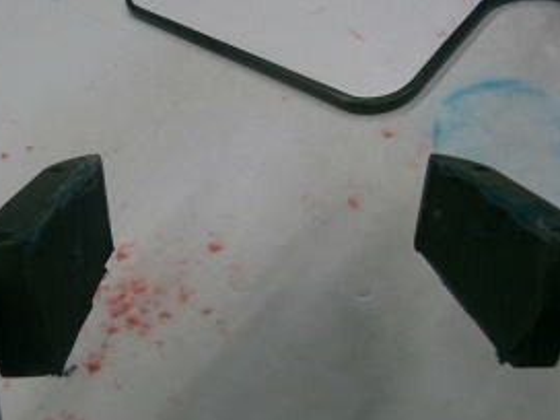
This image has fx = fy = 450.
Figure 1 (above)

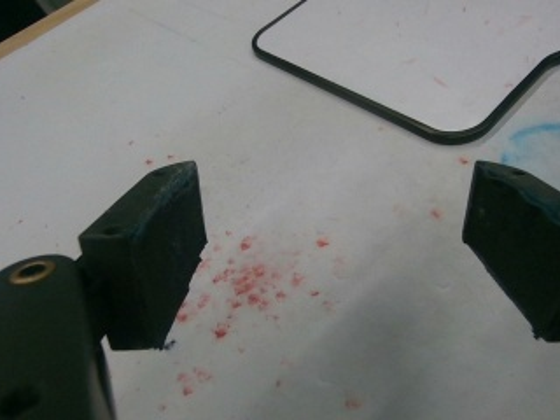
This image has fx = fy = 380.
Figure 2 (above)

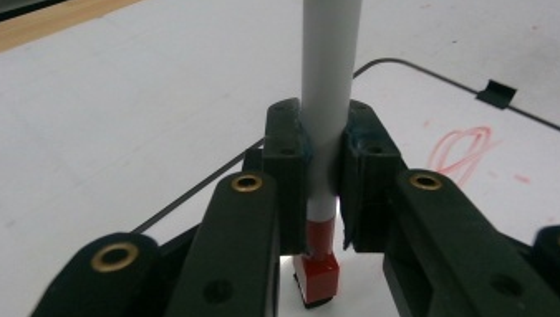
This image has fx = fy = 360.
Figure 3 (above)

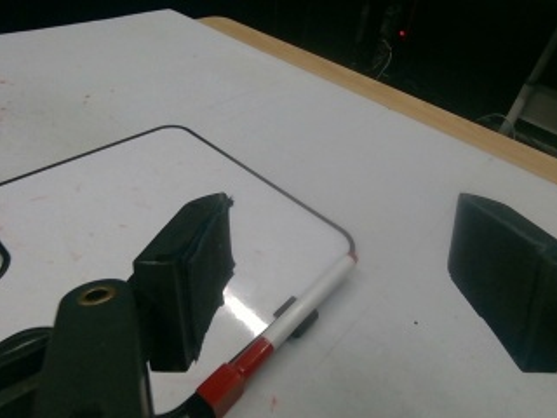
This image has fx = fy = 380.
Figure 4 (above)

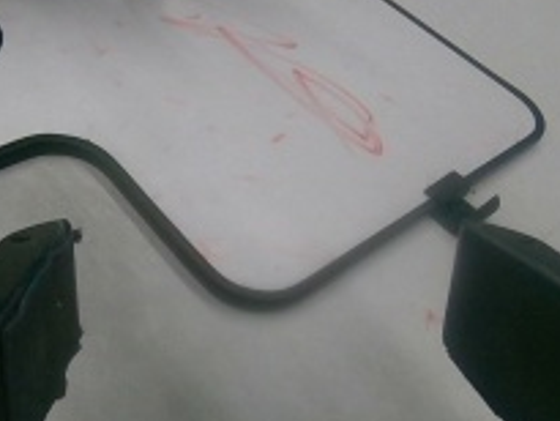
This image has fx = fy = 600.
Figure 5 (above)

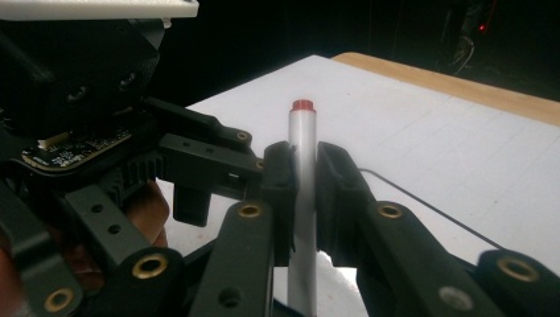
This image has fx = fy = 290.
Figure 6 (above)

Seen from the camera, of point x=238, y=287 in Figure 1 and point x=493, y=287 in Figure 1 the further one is point x=238, y=287 in Figure 1.
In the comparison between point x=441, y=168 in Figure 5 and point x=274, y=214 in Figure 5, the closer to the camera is point x=274, y=214 in Figure 5.
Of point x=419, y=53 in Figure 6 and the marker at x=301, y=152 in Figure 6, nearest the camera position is the marker at x=301, y=152 in Figure 6.
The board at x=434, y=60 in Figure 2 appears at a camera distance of 18.6 cm.
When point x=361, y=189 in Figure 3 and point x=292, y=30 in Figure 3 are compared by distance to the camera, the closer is point x=361, y=189 in Figure 3.
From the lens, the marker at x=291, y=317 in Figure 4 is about 19.6 cm away.
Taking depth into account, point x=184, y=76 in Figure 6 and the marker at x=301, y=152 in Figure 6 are 100.7 cm apart.
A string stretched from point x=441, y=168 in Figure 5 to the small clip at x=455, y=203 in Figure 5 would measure 1.5 cm.
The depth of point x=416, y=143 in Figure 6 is 31.6 cm.
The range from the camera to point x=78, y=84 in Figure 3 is 22.7 cm.
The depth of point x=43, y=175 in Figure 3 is 17.8 cm.
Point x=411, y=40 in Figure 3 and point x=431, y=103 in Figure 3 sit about 7.7 cm from each other.
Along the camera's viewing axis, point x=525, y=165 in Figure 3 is 16.3 cm out.
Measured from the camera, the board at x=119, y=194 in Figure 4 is 26.7 cm away.
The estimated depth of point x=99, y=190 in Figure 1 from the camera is 10.1 cm.
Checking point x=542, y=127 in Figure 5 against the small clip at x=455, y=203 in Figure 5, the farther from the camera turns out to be point x=542, y=127 in Figure 5.
